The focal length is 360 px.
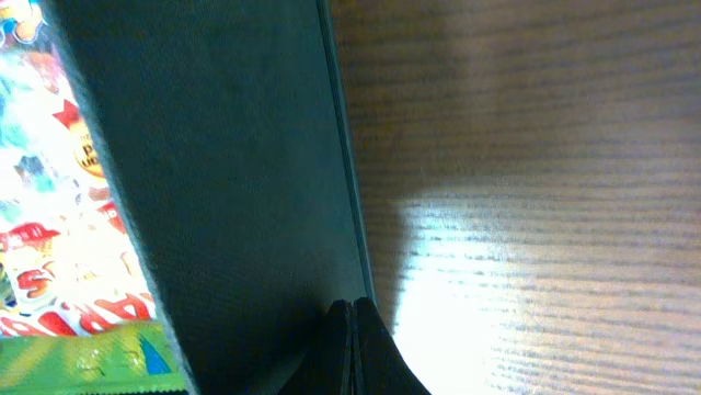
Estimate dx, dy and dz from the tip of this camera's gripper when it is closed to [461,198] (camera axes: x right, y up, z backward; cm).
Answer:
(3.6, 3.4, -1.8)

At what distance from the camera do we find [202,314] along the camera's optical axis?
0.058 meters

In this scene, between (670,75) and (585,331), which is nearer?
(670,75)

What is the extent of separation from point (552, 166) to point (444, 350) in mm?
78

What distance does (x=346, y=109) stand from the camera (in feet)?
0.372

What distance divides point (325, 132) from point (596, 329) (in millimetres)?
107

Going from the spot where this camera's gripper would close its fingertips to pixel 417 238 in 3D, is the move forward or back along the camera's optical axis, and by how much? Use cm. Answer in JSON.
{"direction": "forward", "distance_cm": 2.7}

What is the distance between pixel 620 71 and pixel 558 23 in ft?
0.065

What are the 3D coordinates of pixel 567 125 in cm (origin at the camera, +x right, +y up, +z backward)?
(6.1, 1.9, -9.7)

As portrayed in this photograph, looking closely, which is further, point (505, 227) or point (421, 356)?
point (421, 356)

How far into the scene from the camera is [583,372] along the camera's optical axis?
0.395ft

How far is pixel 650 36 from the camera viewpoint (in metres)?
0.085

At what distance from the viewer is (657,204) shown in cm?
9.7

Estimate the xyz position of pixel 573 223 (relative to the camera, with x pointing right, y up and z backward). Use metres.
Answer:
(0.067, -0.008, -0.105)

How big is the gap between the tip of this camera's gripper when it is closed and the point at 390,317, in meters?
0.047

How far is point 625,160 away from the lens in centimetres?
9.5

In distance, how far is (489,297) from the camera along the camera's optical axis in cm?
12.2

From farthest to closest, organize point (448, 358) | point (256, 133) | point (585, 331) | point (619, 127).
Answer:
point (448, 358) > point (585, 331) > point (619, 127) > point (256, 133)

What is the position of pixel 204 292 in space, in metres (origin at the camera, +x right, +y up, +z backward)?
(-0.023, -0.016, -0.058)

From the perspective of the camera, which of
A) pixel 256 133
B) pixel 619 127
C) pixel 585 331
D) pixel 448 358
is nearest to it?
pixel 256 133

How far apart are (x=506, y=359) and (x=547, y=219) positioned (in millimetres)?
56

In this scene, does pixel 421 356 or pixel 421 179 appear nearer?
pixel 421 179

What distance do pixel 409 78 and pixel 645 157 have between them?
6.7cm

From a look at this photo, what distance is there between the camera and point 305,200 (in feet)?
0.283

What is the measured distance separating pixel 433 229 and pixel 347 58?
0.201 feet

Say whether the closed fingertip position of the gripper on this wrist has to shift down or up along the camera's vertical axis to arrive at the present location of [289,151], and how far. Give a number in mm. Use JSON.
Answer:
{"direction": "up", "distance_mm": 45}

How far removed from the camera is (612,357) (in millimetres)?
115
